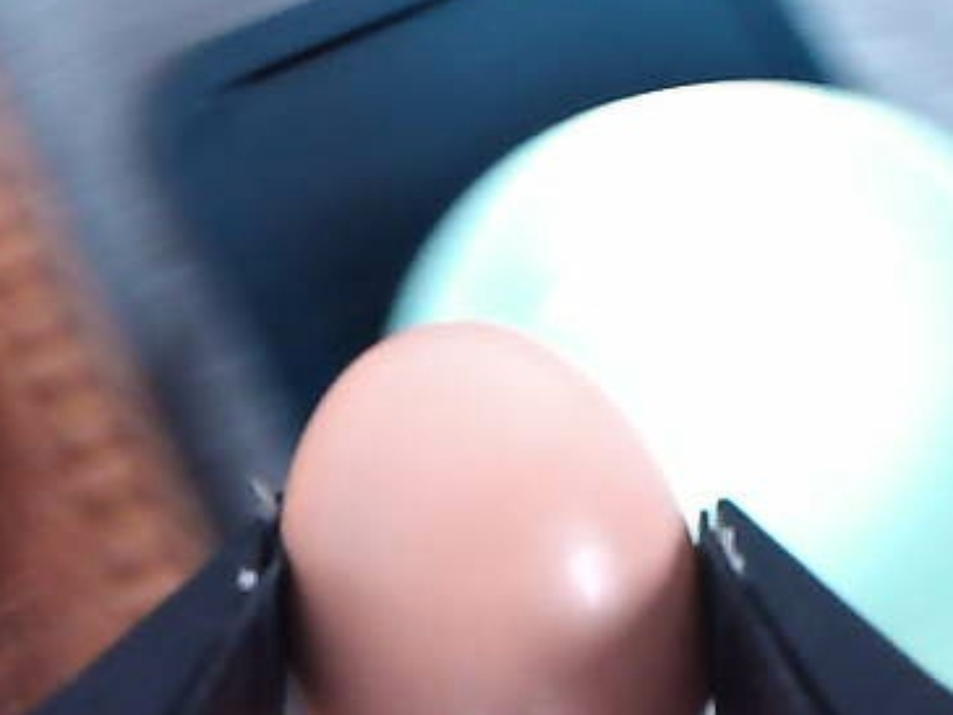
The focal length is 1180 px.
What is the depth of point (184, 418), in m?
0.270
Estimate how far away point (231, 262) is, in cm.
27.9
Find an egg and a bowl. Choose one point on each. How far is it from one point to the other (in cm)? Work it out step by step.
Egg: pixel (499, 596), depth ≈ 10.5 cm
Bowl: pixel (865, 392), depth ≈ 26.9 cm
Offset across the image ≈ 8.2 cm
Depth offset = 26.9 - 10.5 = 16.4 cm
Total distance = √(offset across the image² + depth offset²) = √(8.2² + 16.4²) = 18.3 cm
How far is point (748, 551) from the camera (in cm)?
11.3
